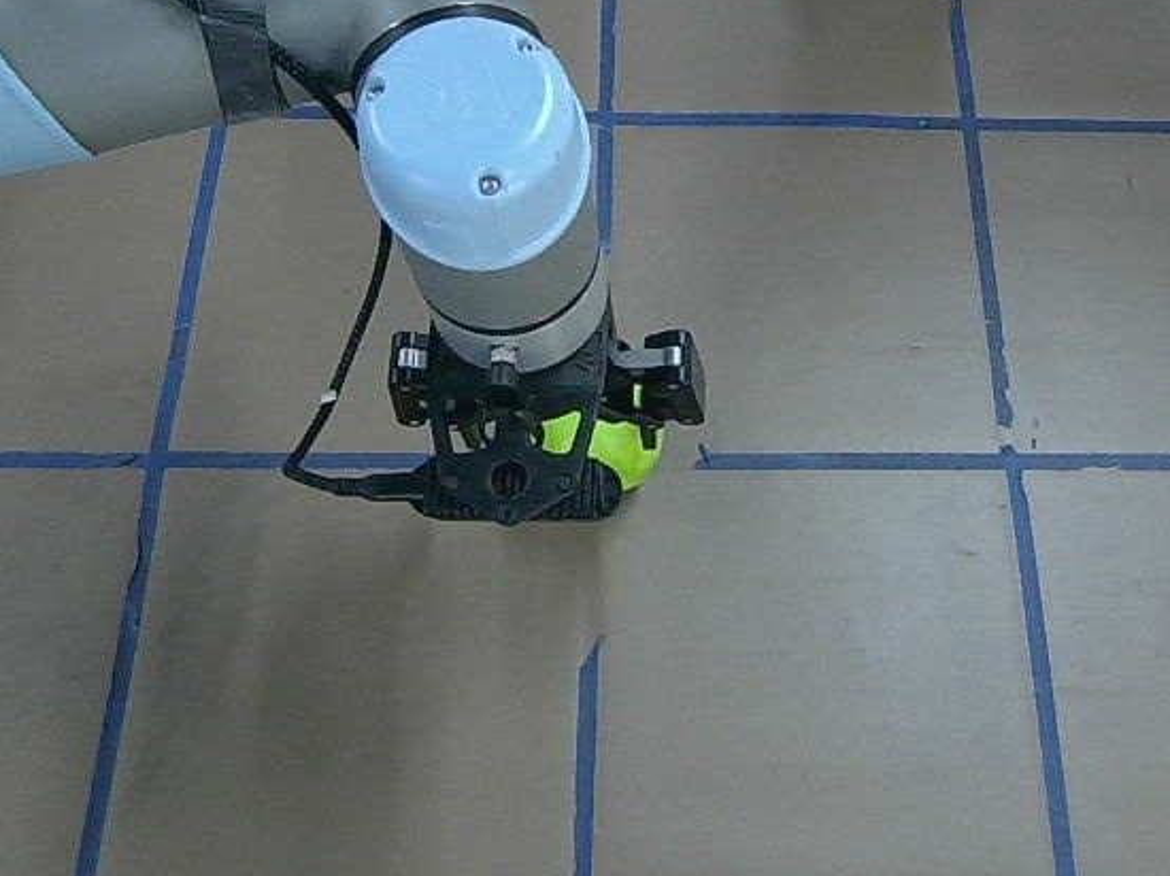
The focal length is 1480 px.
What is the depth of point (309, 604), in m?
0.804
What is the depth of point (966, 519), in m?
0.845
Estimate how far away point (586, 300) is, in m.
0.592
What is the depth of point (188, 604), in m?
0.801
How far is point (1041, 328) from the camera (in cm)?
90.9
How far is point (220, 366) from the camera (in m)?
0.872
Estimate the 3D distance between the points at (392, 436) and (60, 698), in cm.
21.6
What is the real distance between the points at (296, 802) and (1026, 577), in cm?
40.7
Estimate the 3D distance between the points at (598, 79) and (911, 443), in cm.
32.0
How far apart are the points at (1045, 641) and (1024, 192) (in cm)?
28.9
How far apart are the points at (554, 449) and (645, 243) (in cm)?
32.2
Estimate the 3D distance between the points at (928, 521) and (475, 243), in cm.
42.5
